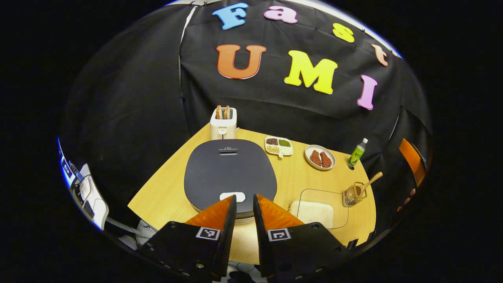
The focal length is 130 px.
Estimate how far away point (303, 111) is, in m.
0.73
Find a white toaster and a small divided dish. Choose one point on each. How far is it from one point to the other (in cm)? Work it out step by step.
White toaster: at (222, 126), depth ≈ 50.0 cm
Small divided dish: at (278, 149), depth ≈ 62.5 cm
Difference in the image plane ≈ 28.1 cm
Depth difference = 62.5 - 50.0 = 12.5 cm
Total distance = √(difference in the image plane² + depth difference²) = √(28.1² + 12.5²) = 30.8 cm
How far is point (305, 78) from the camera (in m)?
0.62
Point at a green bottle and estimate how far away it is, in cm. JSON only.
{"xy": [357, 154], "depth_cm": 50.5}
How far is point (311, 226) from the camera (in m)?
0.06
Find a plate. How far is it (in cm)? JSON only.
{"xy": [313, 146], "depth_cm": 66.5}
